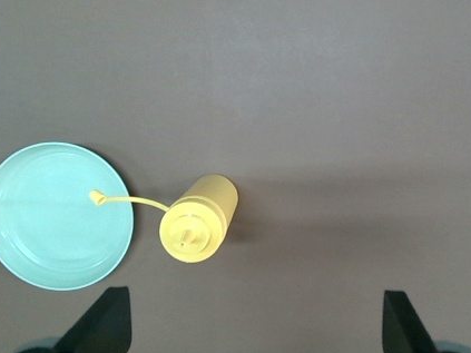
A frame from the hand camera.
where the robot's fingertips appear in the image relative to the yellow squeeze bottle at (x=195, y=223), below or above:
below
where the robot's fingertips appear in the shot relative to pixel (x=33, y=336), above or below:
above
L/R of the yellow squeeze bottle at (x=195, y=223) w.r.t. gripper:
left
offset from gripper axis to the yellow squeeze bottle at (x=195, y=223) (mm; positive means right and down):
-76, 44
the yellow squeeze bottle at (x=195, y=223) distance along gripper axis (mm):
244
